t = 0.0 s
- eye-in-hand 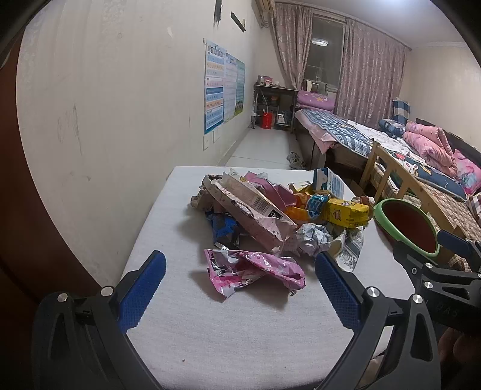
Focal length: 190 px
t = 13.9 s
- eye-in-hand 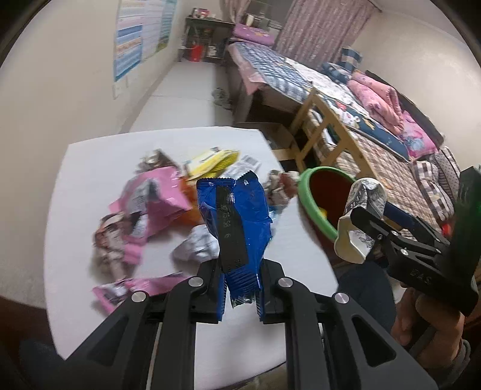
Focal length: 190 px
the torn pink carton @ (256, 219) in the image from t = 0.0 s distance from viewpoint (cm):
27.8
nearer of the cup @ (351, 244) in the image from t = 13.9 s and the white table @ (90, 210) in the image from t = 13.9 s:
cup
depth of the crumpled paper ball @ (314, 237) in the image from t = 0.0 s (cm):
27.9
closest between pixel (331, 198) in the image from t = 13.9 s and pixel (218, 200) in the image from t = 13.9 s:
pixel (218, 200) in the image from t = 13.9 s
